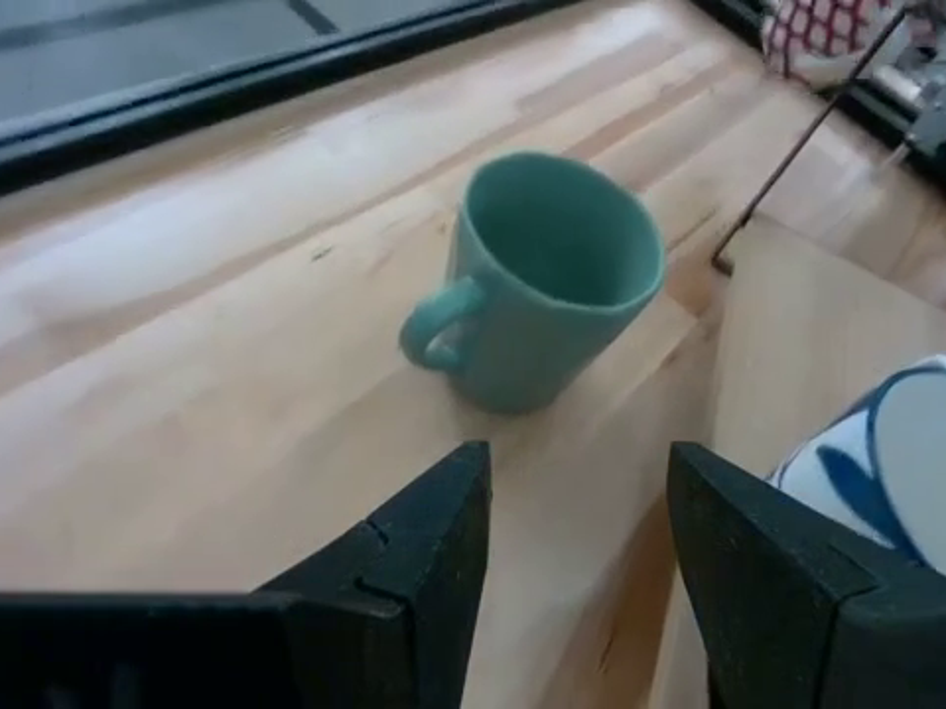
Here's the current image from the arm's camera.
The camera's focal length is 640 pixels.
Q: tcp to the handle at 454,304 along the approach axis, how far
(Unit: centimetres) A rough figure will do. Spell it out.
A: Fourteen centimetres
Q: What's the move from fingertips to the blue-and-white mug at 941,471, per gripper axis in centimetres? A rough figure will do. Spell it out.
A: Eleven centimetres to the right, four centimetres down and six centimetres forward
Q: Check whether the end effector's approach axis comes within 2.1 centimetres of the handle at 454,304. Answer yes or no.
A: No
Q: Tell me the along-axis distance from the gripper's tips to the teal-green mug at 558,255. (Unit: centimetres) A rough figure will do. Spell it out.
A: Twenty-two centimetres
